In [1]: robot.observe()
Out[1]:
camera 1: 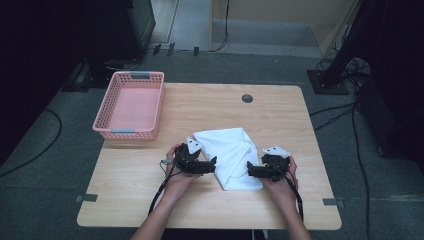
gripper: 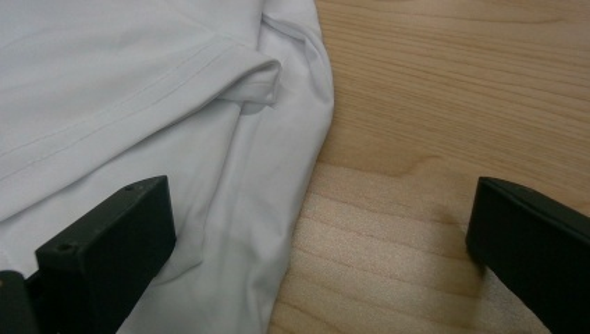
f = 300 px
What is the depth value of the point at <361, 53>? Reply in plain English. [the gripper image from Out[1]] The depth is 13.7cm.
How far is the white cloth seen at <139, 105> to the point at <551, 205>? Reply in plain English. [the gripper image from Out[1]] Close to 12.1cm.
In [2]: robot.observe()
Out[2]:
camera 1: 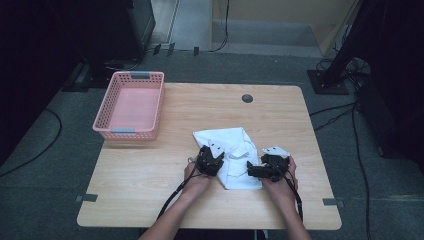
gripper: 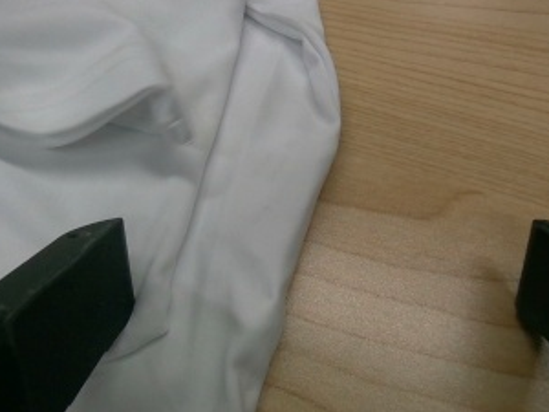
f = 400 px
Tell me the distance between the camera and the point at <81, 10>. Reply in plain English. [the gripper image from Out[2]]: I'd estimate 12.2cm.
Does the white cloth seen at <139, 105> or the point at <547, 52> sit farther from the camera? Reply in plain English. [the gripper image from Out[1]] That's the point at <547, 52>.
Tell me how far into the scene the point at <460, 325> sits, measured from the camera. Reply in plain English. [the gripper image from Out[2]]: Around 9.4cm.
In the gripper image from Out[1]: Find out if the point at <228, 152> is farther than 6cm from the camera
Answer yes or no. Yes
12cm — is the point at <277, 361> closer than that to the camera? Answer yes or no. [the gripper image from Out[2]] Yes
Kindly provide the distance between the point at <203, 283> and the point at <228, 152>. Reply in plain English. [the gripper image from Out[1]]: Close to 4.6cm.
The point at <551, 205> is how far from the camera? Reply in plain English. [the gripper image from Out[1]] Approximately 6.7cm.
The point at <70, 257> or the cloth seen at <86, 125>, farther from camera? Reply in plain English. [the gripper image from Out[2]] It's the cloth seen at <86, 125>.
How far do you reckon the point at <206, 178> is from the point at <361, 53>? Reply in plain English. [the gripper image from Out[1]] They're about 8.8cm apart.
